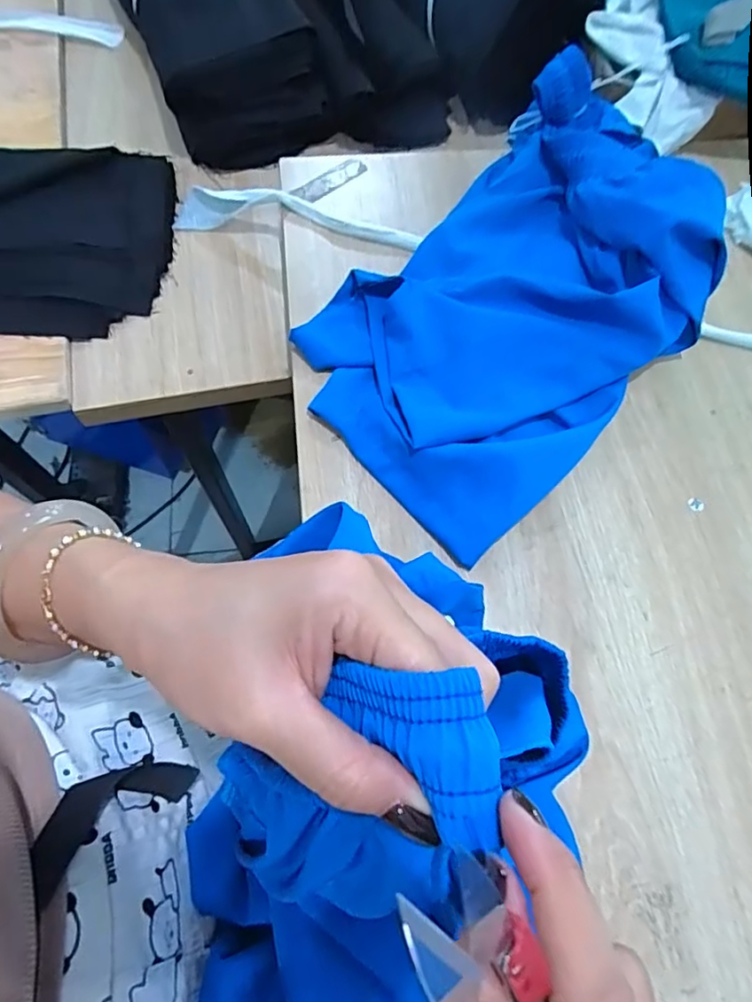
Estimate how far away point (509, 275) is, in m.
0.412
